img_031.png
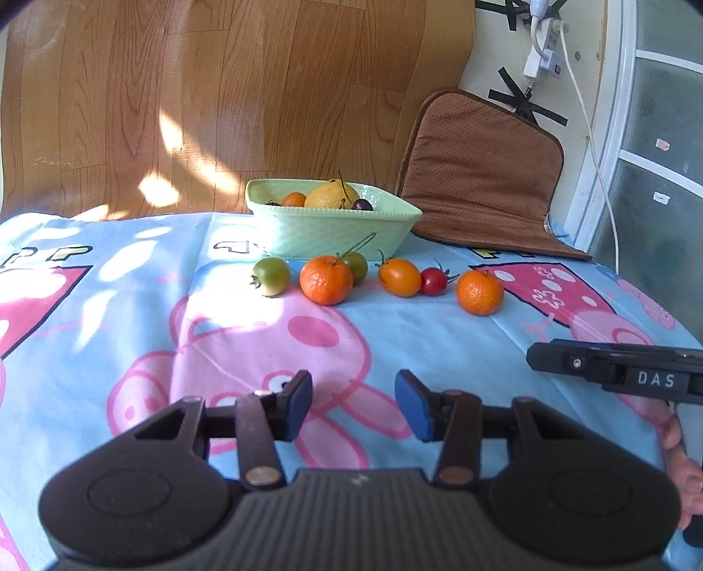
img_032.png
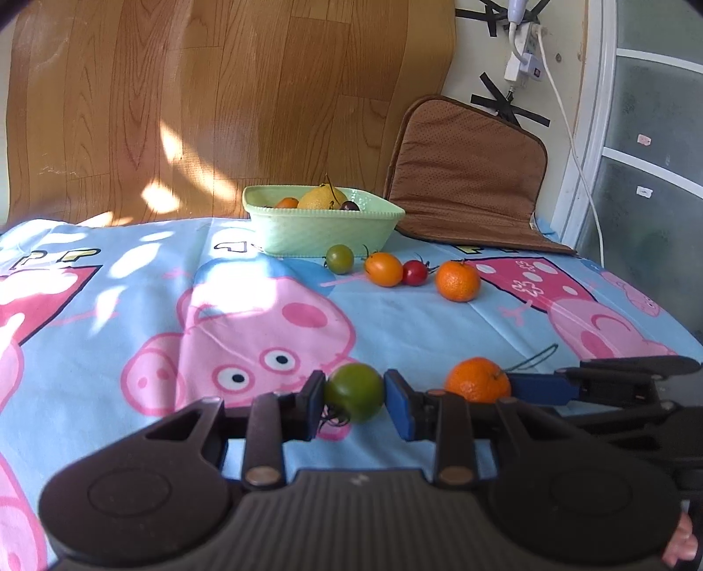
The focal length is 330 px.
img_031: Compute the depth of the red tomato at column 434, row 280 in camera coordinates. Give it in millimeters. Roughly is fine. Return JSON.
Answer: {"result_mm": 275}
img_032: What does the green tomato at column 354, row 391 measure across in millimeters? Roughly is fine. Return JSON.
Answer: {"result_mm": 27}
